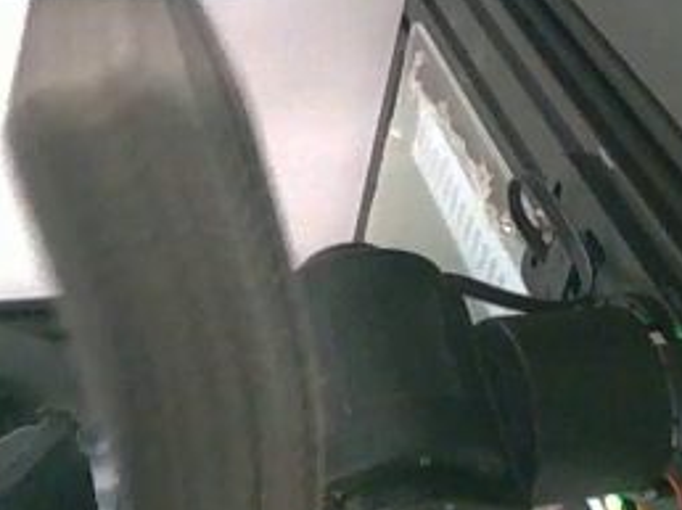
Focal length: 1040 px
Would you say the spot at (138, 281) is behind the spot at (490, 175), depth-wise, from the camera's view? No.
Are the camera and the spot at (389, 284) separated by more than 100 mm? Yes.
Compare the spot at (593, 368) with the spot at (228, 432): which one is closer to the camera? The spot at (228, 432).
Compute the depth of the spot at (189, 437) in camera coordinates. 75 mm.
